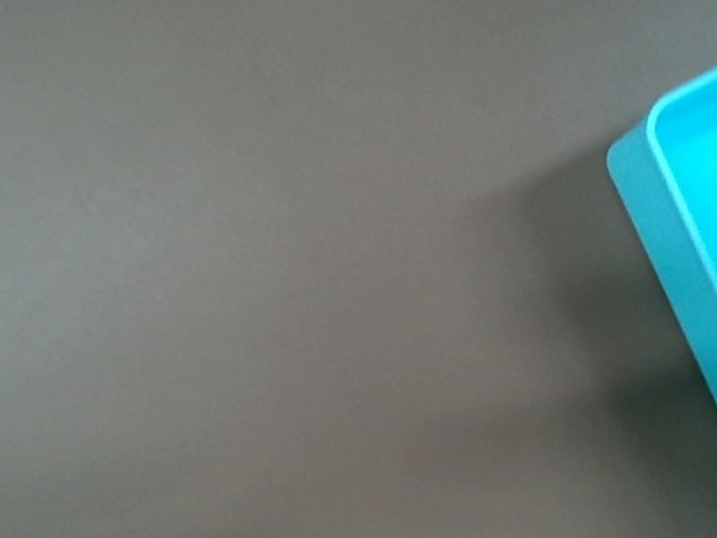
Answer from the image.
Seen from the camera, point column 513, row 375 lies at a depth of 389 millimetres.
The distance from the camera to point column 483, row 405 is 391 millimetres.
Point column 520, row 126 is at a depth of 382 millimetres.
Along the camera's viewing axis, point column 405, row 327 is 391 millimetres out.
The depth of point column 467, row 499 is 394 millimetres.
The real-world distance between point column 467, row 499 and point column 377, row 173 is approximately 197 millimetres.
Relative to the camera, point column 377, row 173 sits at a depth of 388 millimetres.
